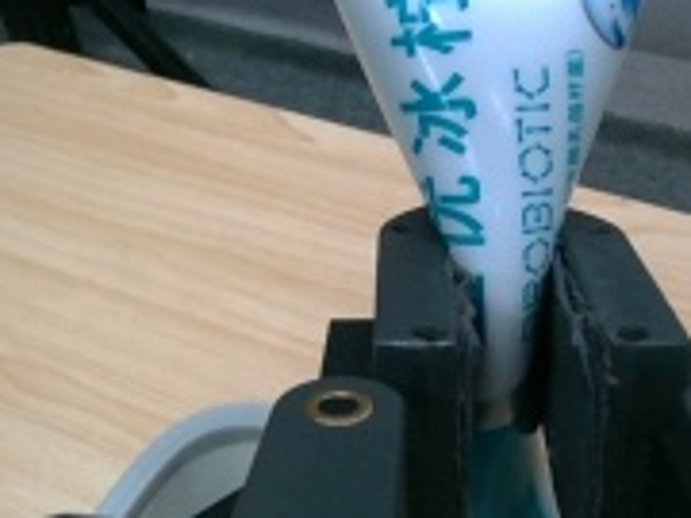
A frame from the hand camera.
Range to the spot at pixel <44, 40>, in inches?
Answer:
55.5
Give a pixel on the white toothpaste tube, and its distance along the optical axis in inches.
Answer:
<481, 13>, 3.1 inches
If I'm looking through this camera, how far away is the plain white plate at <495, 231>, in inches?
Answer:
No plain white plate in this image.
